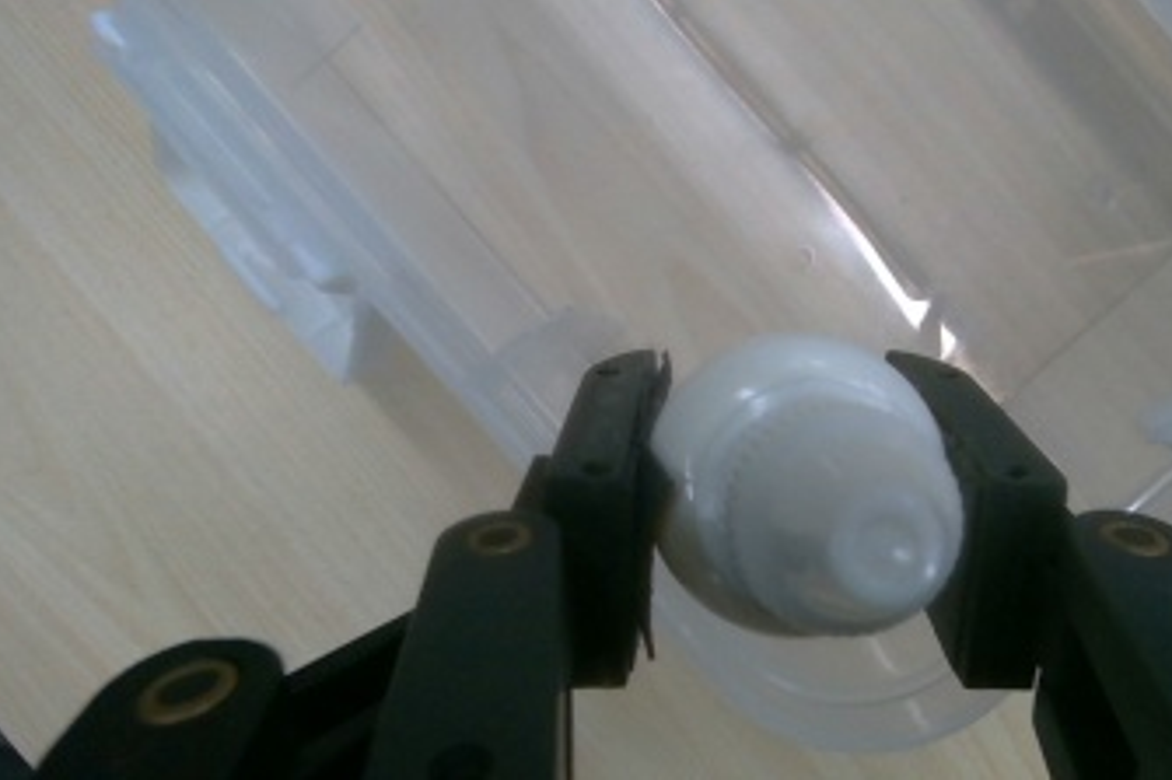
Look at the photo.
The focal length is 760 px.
the small white bottle at x=809, y=484 width (real) ... 3 cm
the small white bottle at x=809, y=484 range from camera ... 7 cm
